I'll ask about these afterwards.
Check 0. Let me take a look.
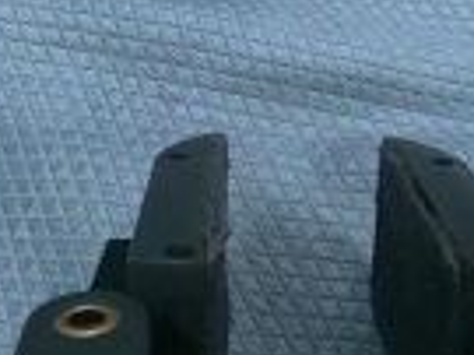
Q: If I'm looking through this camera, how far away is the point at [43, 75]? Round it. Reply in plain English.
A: Looking through the camera, the point at [43, 75] is about 13 cm away.
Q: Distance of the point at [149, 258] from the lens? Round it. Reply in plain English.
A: From the lens, the point at [149, 258] is about 7 cm away.
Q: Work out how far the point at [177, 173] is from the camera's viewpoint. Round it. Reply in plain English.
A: The point at [177, 173] sits 9 cm from the camera.
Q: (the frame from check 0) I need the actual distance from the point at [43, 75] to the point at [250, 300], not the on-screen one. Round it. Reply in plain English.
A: The 3D distance between the point at [43, 75] and the point at [250, 300] comes to 5 cm.
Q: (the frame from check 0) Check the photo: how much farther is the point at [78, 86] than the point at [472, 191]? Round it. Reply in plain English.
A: The depth of the point at [78, 86] exceeds that of the point at [472, 191] by 4 cm.
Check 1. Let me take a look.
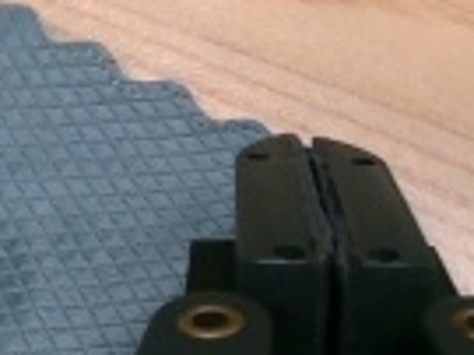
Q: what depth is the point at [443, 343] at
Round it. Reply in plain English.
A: Along the camera's viewing axis, the point at [443, 343] is 7 cm out.
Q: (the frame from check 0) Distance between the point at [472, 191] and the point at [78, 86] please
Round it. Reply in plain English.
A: The point at [472, 191] and the point at [78, 86] are 7 cm apart.
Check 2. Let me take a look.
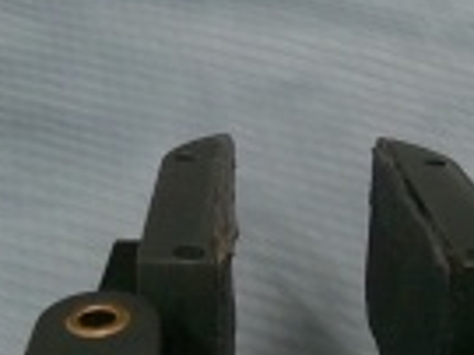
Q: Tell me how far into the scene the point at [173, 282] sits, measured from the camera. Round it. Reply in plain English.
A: The distance between the camera and the point at [173, 282] comes out to 7 cm.
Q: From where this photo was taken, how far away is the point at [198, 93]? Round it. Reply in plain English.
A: The distance between the lens and the point at [198, 93] is 15 cm.
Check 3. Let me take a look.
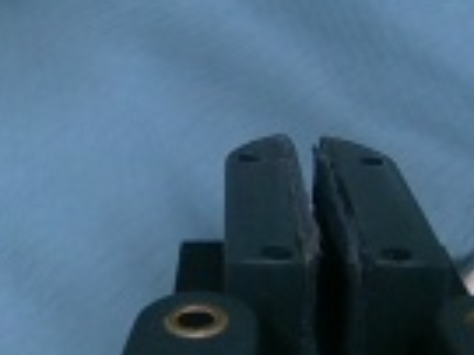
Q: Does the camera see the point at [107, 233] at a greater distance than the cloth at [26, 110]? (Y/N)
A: N
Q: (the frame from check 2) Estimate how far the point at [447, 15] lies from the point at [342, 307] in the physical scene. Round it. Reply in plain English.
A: Measured in 3D, the distance from the point at [342, 307] to the point at [447, 15] is 7 cm.
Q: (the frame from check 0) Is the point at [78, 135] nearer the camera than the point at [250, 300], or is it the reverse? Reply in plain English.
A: Of the two, the point at [78, 135] and the point at [250, 300], the one nearest the camera is the point at [250, 300].
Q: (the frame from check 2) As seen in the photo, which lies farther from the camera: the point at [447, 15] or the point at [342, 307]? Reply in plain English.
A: Measured from the camera, the farther of the point at [447, 15] and the point at [342, 307] is the point at [447, 15].
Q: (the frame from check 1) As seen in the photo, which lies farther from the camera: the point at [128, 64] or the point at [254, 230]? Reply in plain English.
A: Of the point at [128, 64] and the point at [254, 230], the one sitting further away is the point at [128, 64].
